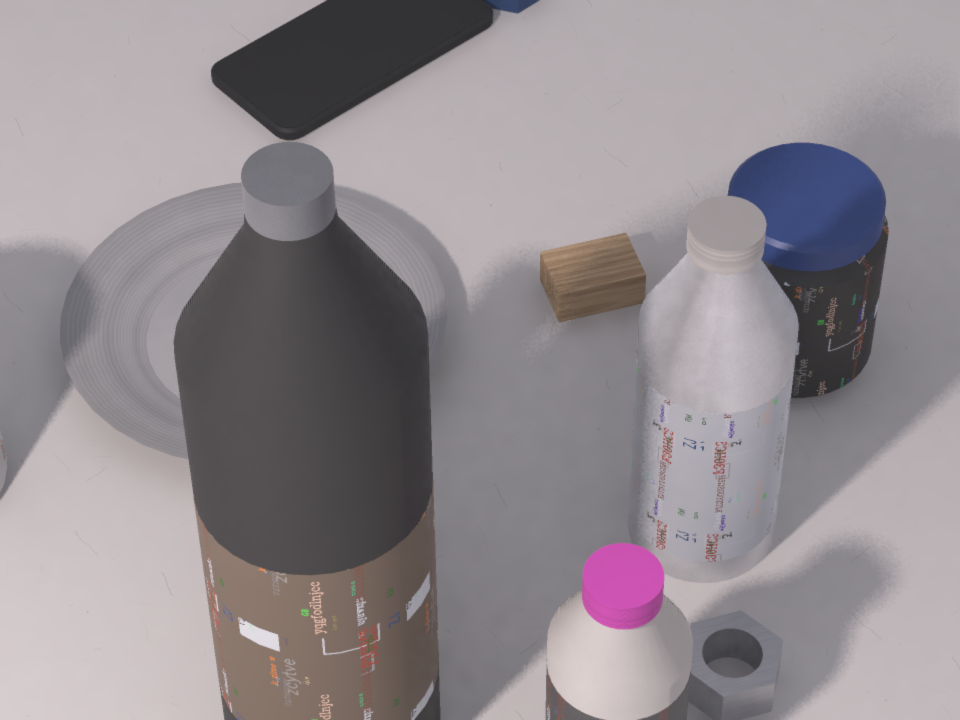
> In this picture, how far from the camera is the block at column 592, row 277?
about 123.9 centimeters
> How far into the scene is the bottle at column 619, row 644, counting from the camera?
about 98.6 centimeters
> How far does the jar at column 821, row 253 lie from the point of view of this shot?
about 114.1 centimeters
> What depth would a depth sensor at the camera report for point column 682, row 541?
about 112.6 centimeters
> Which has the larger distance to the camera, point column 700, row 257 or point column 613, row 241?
point column 613, row 241
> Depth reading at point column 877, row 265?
about 116.6 centimeters
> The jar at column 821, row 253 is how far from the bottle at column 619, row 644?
about 23.6 centimeters
